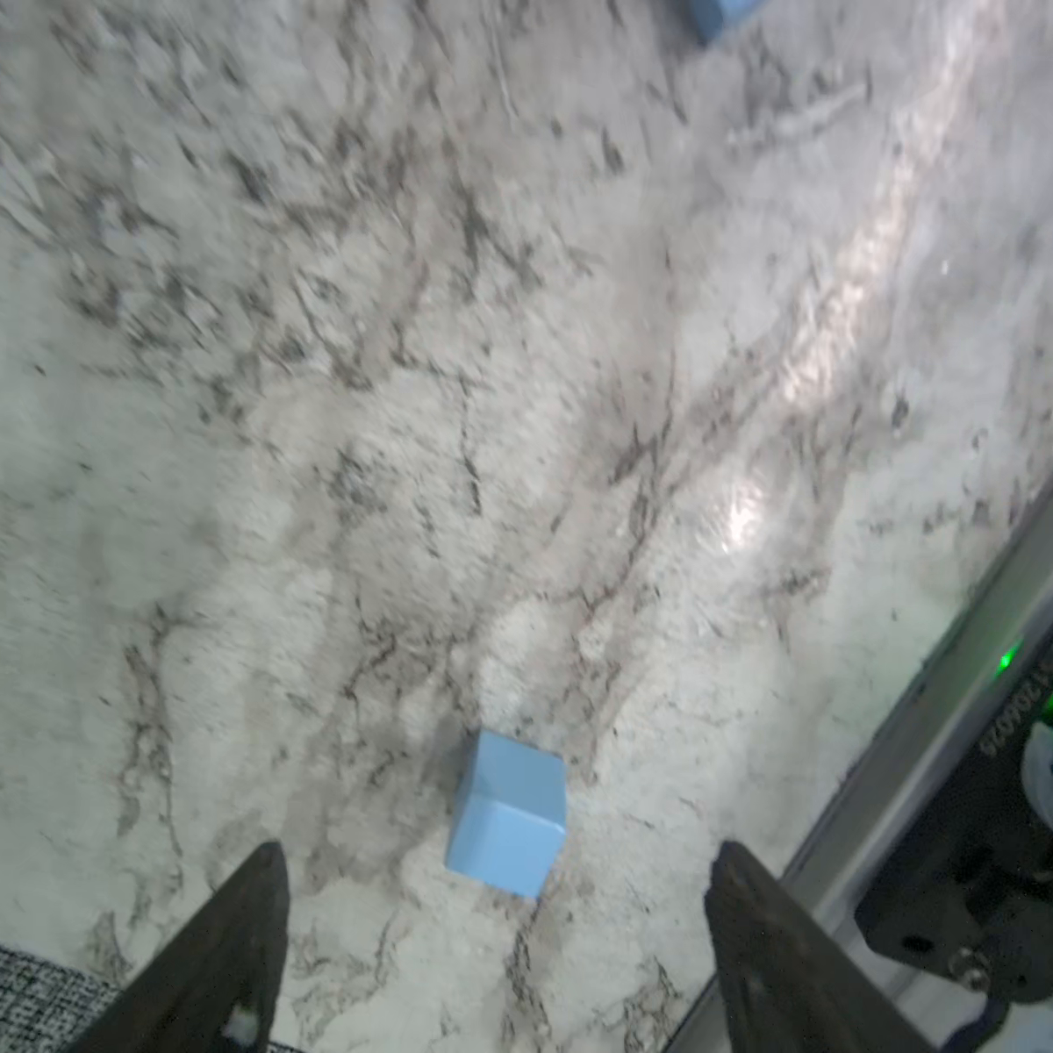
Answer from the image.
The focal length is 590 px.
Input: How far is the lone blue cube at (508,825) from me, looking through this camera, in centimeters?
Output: 17.4 centimeters
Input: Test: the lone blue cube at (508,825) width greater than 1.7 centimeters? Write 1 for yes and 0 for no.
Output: 1
